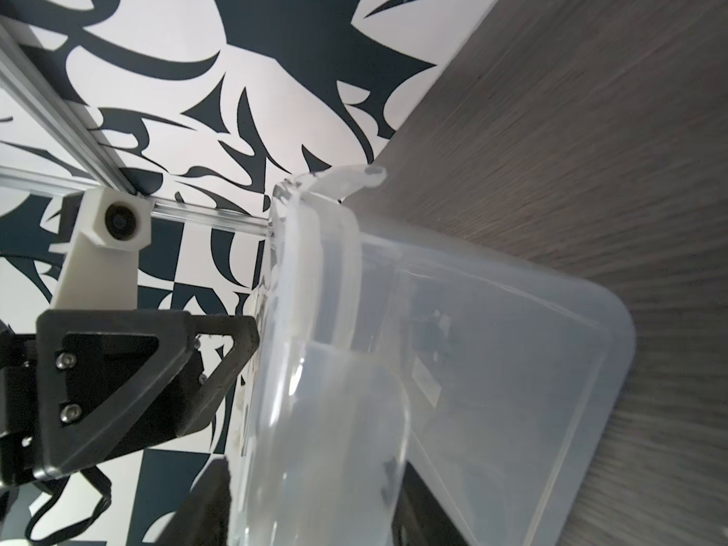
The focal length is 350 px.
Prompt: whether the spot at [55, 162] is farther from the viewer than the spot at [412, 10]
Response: yes

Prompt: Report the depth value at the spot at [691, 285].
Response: 4.2 inches

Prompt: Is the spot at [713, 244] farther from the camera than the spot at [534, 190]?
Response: no

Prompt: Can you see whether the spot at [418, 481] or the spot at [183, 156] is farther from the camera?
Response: the spot at [183, 156]

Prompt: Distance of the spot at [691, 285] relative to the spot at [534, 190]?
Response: 2.9 inches

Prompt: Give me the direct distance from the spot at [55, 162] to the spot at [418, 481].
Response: 31.1 inches

